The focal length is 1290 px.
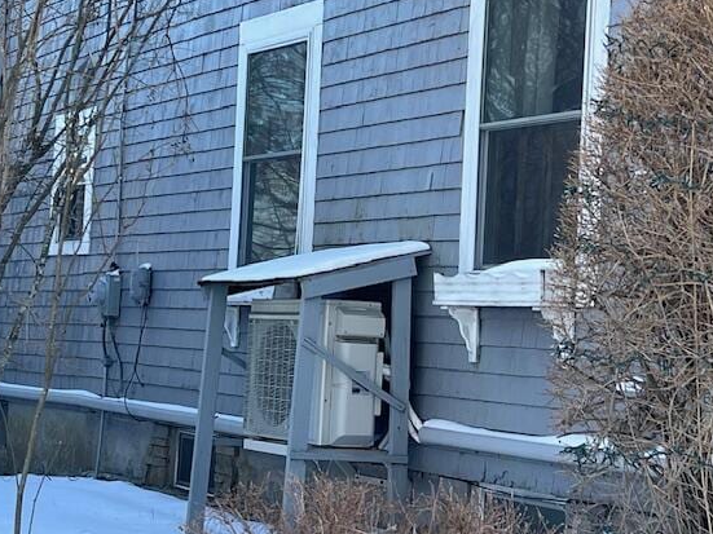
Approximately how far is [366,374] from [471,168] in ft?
4.55

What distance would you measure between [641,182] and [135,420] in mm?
7560

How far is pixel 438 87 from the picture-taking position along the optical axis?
7.95 metres

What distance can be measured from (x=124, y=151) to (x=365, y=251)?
4.68m

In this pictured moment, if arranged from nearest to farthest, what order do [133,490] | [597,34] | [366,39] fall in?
[597,34], [366,39], [133,490]

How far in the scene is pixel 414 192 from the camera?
8.05m

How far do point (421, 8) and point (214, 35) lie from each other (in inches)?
110

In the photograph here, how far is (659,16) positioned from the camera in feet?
14.8

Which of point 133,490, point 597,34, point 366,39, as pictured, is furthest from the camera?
point 133,490

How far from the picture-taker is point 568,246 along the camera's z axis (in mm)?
4707

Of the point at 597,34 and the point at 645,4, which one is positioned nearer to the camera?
the point at 645,4

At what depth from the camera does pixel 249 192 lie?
32.5 ft

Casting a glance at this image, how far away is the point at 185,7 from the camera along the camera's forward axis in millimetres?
10988

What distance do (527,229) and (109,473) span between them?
18.5 ft

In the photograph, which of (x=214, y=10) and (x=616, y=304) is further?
(x=214, y=10)

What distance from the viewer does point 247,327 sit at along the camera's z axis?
9532 mm

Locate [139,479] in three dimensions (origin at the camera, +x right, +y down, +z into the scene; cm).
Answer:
(-185, 181, 1095)

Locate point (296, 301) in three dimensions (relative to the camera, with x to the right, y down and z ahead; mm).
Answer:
(-367, 215, 7926)

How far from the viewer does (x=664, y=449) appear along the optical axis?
13.8ft

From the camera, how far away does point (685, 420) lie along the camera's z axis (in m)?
4.16

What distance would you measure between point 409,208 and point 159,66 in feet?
9.96

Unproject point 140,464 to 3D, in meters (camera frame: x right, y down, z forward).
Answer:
(-1.85, 1.70, 11.01)
